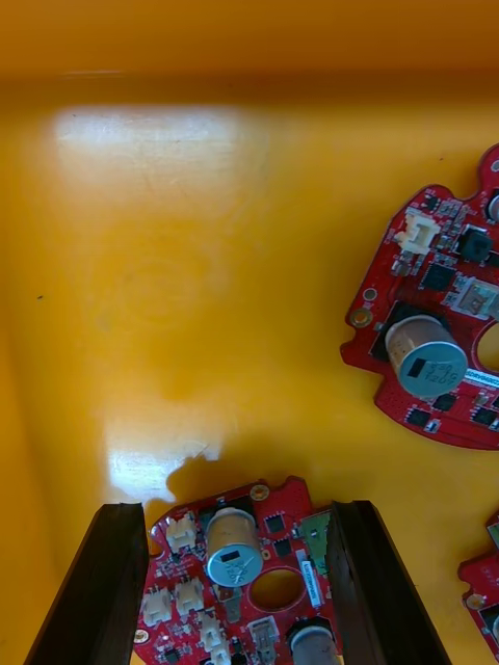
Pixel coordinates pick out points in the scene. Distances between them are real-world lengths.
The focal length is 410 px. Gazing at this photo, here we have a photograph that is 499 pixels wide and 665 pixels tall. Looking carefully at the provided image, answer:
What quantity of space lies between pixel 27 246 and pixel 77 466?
73mm

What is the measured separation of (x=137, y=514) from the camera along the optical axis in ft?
0.328

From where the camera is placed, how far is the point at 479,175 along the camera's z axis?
0.092m

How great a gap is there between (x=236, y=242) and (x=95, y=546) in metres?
0.080

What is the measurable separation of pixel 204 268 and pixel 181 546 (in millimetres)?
83

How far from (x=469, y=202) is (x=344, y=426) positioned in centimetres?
7.2

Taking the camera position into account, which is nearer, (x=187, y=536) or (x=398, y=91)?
(x=398, y=91)

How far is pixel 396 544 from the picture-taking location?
0.143 metres

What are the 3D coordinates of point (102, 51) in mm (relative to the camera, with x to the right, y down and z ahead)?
(-31, -61, 91)

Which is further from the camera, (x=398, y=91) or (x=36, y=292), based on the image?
(x=36, y=292)

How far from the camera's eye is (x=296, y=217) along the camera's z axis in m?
0.107

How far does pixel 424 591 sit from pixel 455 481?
0.166ft

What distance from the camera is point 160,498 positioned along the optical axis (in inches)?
5.47

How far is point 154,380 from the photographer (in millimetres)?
124

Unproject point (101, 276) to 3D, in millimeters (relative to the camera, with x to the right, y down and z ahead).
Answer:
(-39, -13, 114)

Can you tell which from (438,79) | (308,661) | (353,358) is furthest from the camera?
(308,661)

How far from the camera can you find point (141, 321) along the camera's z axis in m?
0.118

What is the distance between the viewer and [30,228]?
11.0 cm

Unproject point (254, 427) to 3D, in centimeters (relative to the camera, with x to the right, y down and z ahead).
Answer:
(0.5, 3.3, 12.8)

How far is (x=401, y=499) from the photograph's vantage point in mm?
136

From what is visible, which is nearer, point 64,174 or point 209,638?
point 64,174

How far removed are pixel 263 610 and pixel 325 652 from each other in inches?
0.95

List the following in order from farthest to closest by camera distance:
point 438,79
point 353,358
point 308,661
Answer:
point 308,661 → point 353,358 → point 438,79
